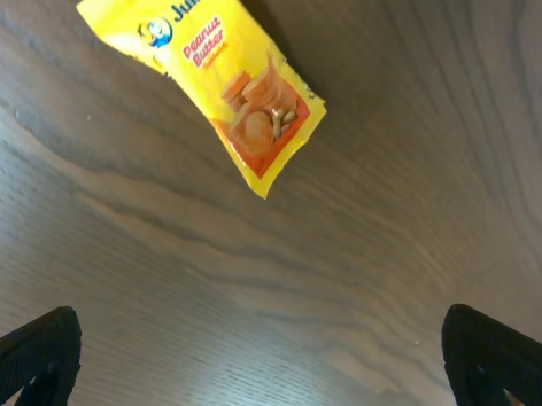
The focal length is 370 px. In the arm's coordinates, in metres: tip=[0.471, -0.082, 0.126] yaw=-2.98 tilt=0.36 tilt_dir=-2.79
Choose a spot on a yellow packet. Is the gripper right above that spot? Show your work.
Yellow packet: pixel (192, 33)
Where the gripper would land: (175, 178)
Error right in the picture ~ 0.006 m
Error up in the picture ~ 0.075 m
Picture right, in the arm's axes = (cos(yaw), sin(yaw)) = (cos(-2.98), sin(-2.98)) = (-0.987, -0.161)
Picture up, in the arm's axes = (-sin(yaw), cos(yaw)) = (0.161, -0.987)
Move = error right * picture right + error up * picture up = 0.006 * (-0.987, -0.161) + 0.075 * (0.161, -0.987) = (0.006, -0.075) m
Goal = tip + move = (0.471, -0.082) + (0.006, -0.075) = (0.477, -0.157) m
Length of the move = sqrt(0.006**2 + (-0.075)**2) = 0.075 m
Lined up (within 0.02 m)? 0.075 >= 0.02, so no
